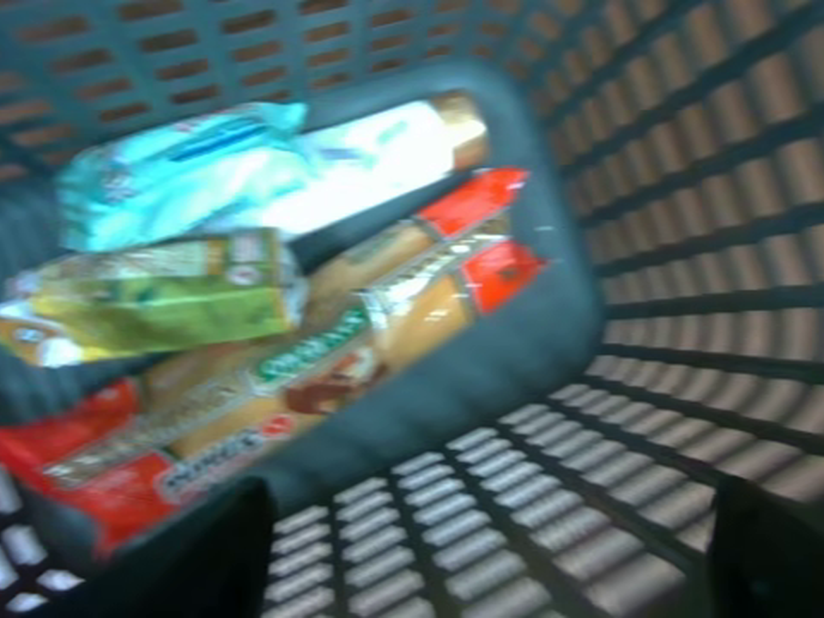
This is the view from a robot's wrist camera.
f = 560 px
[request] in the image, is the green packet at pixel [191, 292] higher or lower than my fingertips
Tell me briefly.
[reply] In the image, the green packet at pixel [191, 292] appears higher than the fingertips.
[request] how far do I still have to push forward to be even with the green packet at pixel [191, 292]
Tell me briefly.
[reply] 17.3 centimetres.
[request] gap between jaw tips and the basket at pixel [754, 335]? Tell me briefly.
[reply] roughly 22.2 centimetres
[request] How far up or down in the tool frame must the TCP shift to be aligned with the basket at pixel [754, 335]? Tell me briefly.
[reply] It's 5.8 centimetres down in the gripper's frame.
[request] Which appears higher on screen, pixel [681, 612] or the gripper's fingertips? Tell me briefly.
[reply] In the camera image, the gripper's fingertips appear higher than pixel [681, 612].
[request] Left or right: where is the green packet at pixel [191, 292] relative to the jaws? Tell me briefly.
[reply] Left, judging by the image.
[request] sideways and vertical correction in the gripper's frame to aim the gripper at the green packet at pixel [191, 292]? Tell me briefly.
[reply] Shift 14.1 centimetres left and 3.8 centimetres down.
